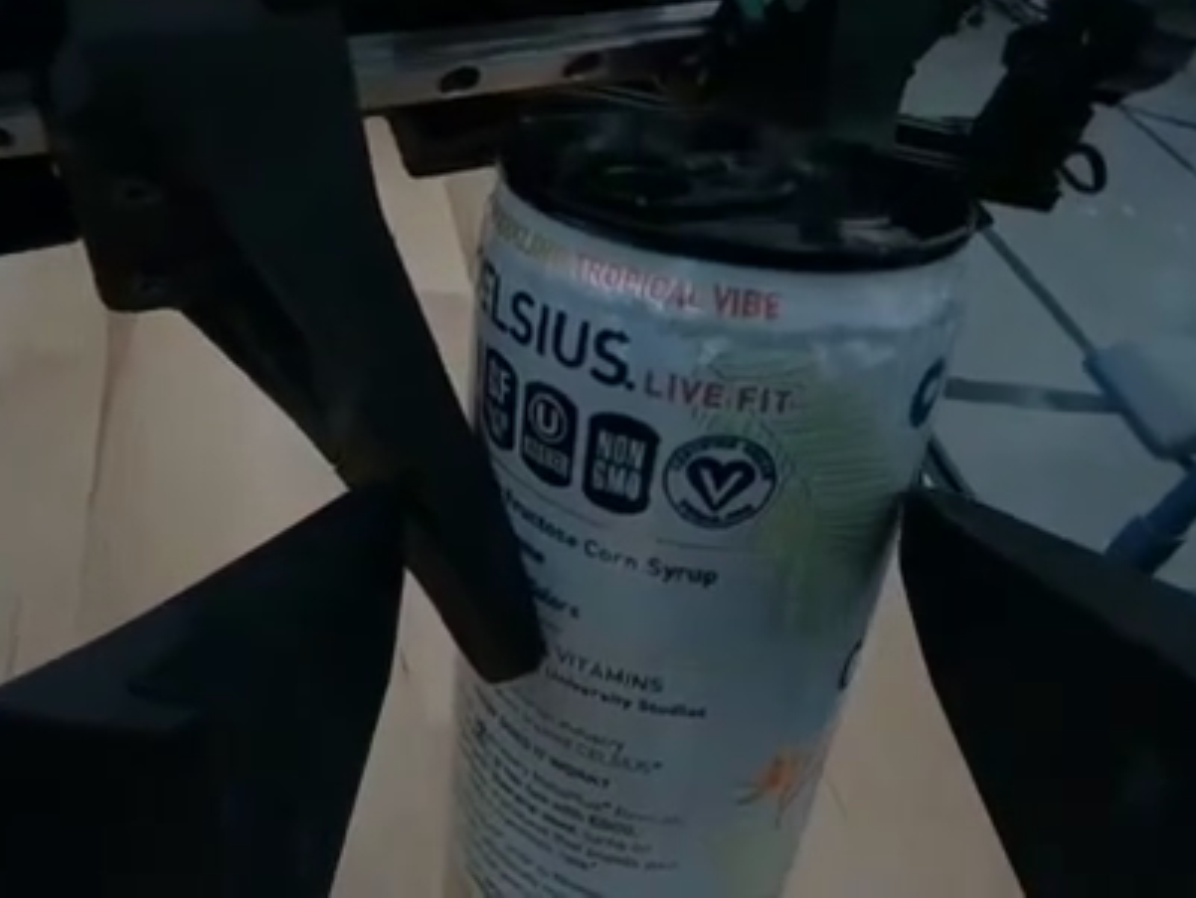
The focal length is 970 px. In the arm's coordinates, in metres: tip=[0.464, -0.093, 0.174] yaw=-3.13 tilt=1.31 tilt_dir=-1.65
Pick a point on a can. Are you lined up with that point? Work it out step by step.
Can: pixel (720, 269)
Where the gripper would land, going straight down: (680, 538)
Gap right in the picture ≈ -0.007 m, ignoring height (the point only appears right of the landing spot because of the viewpoint)
Gap up in the picture ≈ 0.004 m
Picture right, in the arm's axes = (cos(yaw), sin(yaw)) = (cos(-3.13), sin(-3.13)) = (-1.000, -0.012)
Picture up, in the arm's axes = (-sin(yaw), cos(yaw)) = (0.012, -1.000)
Move = gap right * picture right + gap up * picture up = -0.007 * (-1.000, -0.012) + 0.004 * (0.012, -1.000) = (0.007, -0.004) m
New position = tip + move = (0.464, -0.093) + (0.007, -0.004) = (0.471, -0.097) m
Length of the move = sqrt(0.007^2 + (-0.004)^2) = 0.008 m
Lined up (within 0.02 m)? 0.008 < 0.02, so yes
